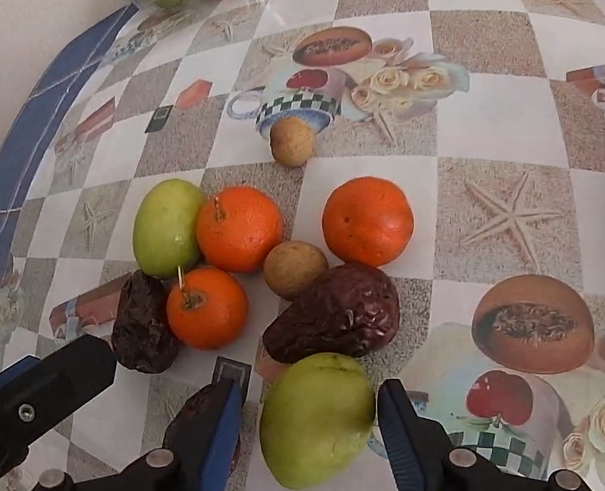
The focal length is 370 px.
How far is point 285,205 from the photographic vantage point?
0.184m

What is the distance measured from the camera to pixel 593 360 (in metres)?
0.106

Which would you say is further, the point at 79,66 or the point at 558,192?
the point at 79,66

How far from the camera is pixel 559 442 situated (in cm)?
9.9

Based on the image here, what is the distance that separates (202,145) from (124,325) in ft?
0.413

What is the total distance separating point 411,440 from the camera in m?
0.080

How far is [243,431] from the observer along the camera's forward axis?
146 millimetres

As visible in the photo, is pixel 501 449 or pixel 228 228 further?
pixel 228 228

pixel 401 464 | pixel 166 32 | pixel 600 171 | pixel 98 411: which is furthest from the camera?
pixel 166 32

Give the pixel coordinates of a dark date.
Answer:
(199, 401)

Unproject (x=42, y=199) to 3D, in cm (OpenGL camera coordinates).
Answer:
(-25.1, 5.4, -29.3)

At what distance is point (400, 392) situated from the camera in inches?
4.04

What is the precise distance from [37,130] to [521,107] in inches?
20.81

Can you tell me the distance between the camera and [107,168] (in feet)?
0.854

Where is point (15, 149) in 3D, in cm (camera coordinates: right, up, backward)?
(-42.1, 15.8, -41.2)

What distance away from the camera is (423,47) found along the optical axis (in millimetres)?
194

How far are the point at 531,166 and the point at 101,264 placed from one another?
25.7 cm

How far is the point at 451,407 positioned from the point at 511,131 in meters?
0.132
